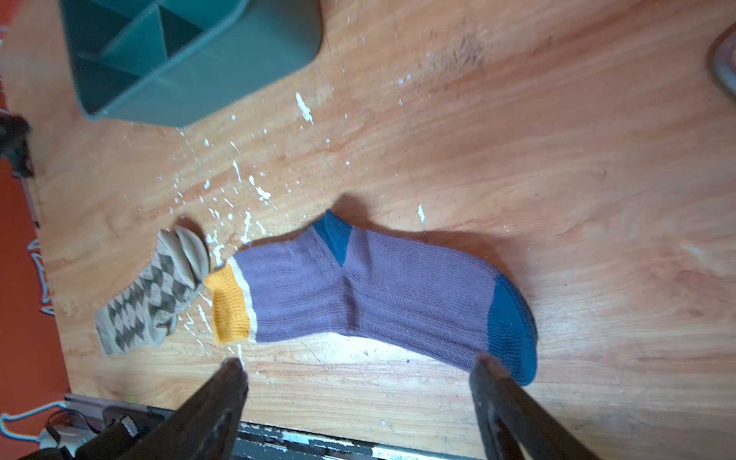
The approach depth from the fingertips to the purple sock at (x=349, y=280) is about 11.5 centimeters.
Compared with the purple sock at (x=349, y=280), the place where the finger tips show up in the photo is lower.
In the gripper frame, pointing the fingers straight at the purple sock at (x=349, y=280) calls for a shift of 0.7 centimeters left and 5.3 centimeters down.
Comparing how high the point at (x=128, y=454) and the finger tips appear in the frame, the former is lower.
